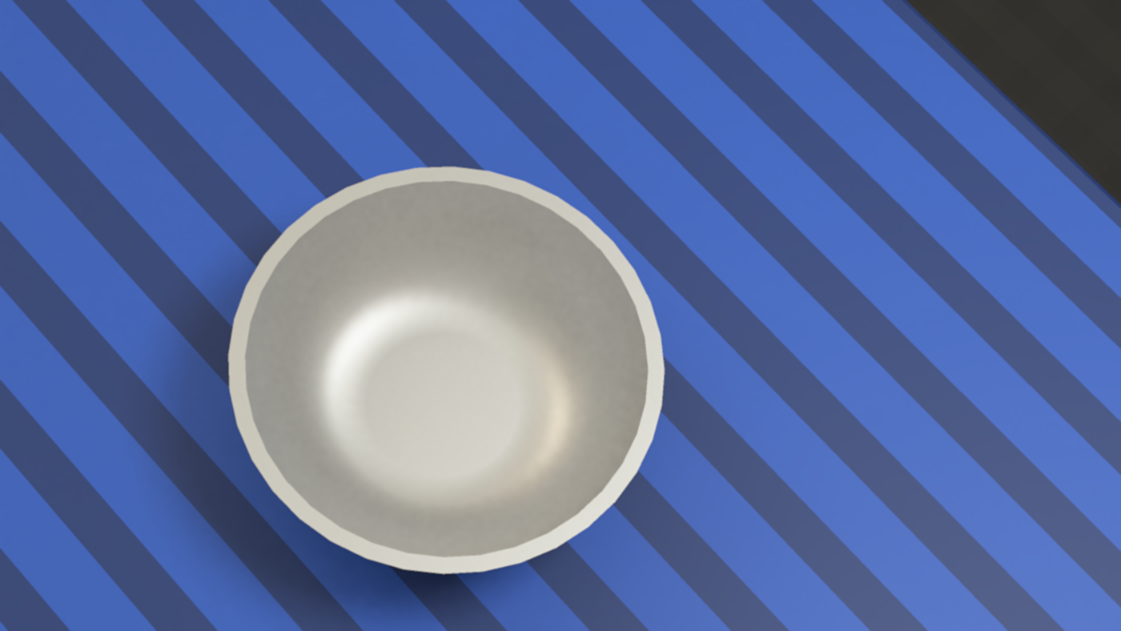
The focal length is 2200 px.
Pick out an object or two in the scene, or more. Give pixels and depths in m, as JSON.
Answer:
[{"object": "bowl", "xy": [446, 370], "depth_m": 0.430}]

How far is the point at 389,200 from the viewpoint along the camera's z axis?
0.42 meters

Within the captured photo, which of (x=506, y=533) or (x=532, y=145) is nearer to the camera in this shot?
(x=506, y=533)

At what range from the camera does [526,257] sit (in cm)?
43.0

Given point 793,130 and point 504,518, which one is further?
point 793,130

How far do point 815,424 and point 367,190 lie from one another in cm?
10.0

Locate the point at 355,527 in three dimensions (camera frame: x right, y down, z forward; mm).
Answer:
(-38, 39, 404)

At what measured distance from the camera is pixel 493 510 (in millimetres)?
418

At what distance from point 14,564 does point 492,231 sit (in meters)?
0.11

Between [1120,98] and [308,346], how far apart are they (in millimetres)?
1199

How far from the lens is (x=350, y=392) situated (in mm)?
426

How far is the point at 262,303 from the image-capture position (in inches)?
16.13

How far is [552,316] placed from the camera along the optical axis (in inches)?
16.99

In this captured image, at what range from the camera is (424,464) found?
1.385ft

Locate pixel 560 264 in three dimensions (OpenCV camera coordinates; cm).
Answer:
(0.0, -1.0, 42.8)

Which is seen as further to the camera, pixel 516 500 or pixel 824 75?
pixel 824 75

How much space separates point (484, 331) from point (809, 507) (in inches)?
2.86

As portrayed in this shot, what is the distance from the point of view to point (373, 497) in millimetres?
417
